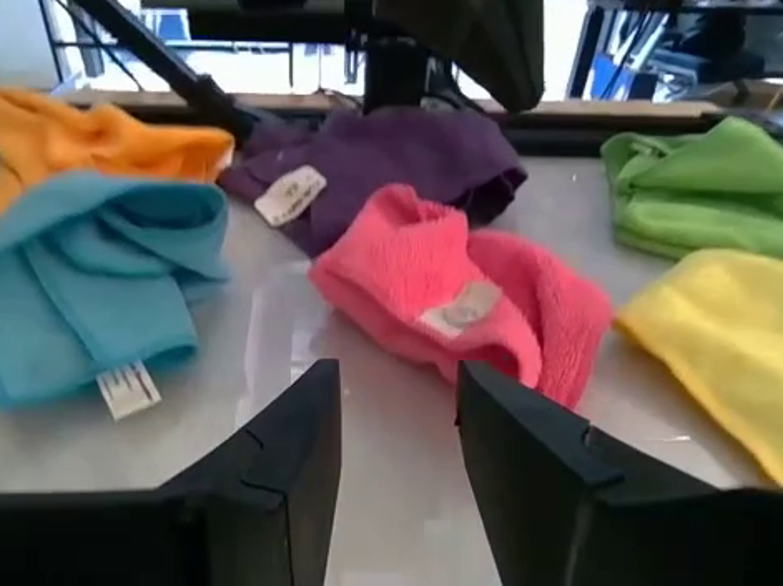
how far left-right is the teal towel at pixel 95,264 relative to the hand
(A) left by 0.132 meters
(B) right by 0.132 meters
(A)

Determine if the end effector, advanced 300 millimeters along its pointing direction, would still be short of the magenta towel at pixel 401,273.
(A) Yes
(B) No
(B)

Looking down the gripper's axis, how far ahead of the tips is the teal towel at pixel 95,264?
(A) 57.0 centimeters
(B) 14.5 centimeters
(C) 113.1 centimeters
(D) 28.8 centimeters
(B)

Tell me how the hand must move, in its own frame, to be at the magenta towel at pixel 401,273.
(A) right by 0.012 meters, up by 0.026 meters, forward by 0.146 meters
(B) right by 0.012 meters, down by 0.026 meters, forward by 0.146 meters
(B)

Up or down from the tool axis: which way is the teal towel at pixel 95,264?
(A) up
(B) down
(B)

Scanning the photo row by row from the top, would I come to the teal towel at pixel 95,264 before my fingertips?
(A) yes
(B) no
(A)

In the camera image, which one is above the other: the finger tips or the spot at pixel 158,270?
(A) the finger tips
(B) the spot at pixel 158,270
(B)

